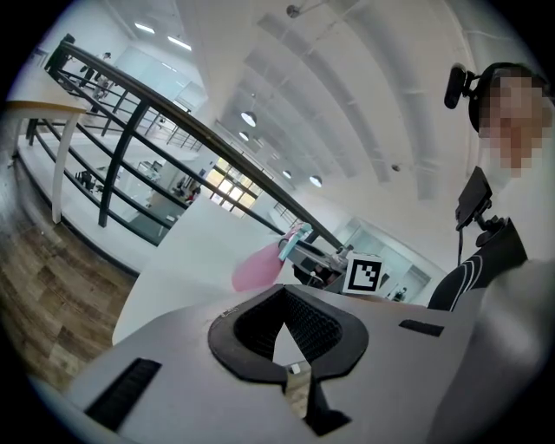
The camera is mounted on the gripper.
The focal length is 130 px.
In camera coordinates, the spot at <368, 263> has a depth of 19 centimetres.
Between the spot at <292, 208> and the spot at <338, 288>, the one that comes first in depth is the spot at <338, 288>.
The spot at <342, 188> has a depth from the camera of 539 centimetres.
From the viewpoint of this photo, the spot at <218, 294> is 24 centimetres away.
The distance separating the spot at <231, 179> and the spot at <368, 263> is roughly 799 centimetres.
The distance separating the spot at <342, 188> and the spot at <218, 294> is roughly 612 centimetres.
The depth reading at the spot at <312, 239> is 110 centimetres.
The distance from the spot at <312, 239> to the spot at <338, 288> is 92 centimetres.
